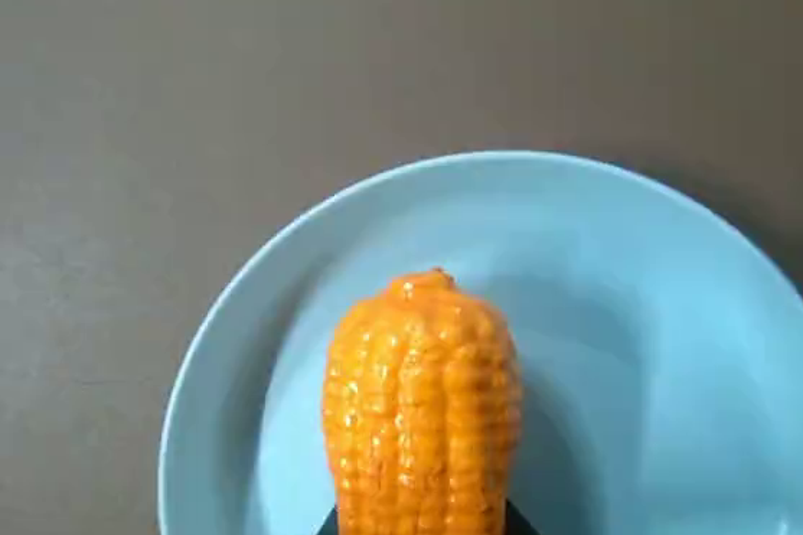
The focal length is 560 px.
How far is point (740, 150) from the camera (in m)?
0.151
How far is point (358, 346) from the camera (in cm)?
11.8
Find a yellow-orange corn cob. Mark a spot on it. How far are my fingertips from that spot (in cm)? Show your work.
Where the fingertips would meet: pixel (432, 515), depth ≈ 15.6 cm
Yellow-orange corn cob: pixel (421, 385), depth ≈ 11.2 cm
Forward = object depth − fingertip depth = 11.2 − 15.6 = -4.4 cm
Right of the fingertips ≈ 0.0 cm
Down from the fingertips ≈ -4.1 cm
Total distance = √(forward² + right² + down²) = √((-4.4)² + 0.0² + (-4.1)²) = 6.0 cm
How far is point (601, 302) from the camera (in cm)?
15.3
